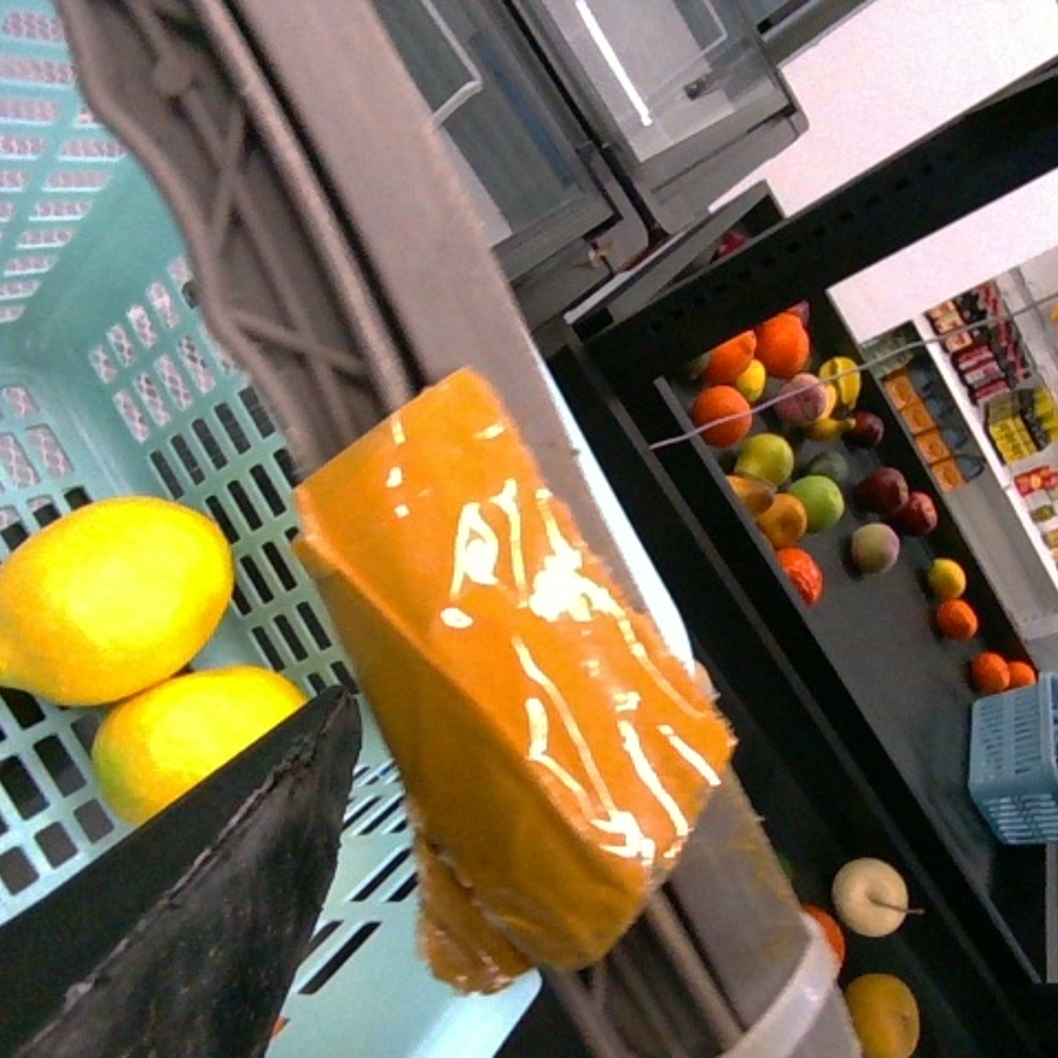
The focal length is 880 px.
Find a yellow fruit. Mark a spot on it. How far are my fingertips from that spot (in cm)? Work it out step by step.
Where the fingertips would meet: at (709, 723), depth ≈ 10.2 cm
Yellow fruit: at (113, 596), depth ≈ 29.2 cm
Ahead = object depth − fingertip depth = 29.2 − 10.2 = 19.0 cm
Right of the fingertips ≈ -18.2 cm
Down from the fingertips ≈ -0.2 cm
Total distance = √(ahead² + right² + down²) = √(19.0² + (-18.2)² + (-0.2)²) = 26.3 cm
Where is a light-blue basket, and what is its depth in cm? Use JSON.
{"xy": [84, 386], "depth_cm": 36.3}
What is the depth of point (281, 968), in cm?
8.4
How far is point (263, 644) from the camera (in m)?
0.359
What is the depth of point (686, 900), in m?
0.103
